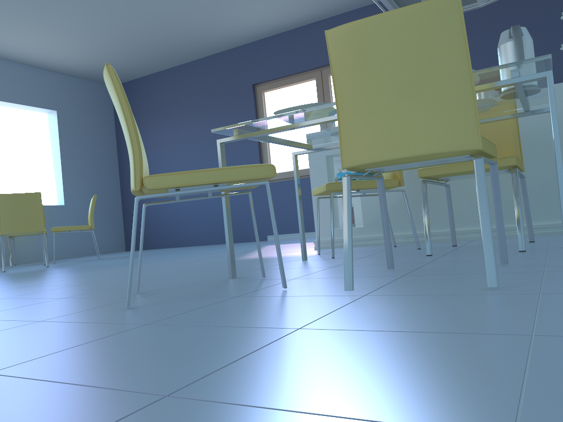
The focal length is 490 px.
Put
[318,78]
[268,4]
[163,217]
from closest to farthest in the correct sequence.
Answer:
[268,4] → [318,78] → [163,217]

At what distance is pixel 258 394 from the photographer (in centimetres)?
57

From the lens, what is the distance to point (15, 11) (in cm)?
476

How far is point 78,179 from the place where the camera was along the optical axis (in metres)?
6.70

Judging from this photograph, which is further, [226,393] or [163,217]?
[163,217]

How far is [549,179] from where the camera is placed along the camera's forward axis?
2.61m

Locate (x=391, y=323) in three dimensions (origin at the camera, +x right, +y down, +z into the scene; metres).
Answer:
(0.20, 0.20, 0.88)

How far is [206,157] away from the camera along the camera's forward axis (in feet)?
21.4

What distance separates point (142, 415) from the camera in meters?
0.54

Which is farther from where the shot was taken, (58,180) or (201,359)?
(58,180)

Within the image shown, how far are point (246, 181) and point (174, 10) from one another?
4.19m

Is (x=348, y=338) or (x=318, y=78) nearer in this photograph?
(x=348, y=338)

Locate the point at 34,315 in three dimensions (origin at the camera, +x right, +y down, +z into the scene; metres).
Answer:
(-0.71, 0.30, 1.41)

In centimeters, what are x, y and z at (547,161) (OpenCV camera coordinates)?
(143, -27, 262)

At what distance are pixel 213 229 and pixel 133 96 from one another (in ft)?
7.86

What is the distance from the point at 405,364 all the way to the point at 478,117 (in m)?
0.76

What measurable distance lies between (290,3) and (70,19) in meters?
2.28

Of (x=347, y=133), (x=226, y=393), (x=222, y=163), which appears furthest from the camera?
(x=222, y=163)

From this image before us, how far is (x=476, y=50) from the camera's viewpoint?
4.82m

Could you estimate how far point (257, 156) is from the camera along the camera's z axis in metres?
6.12

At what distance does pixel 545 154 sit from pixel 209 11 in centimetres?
380

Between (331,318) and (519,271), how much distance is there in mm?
713

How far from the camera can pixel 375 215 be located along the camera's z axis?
10.2ft
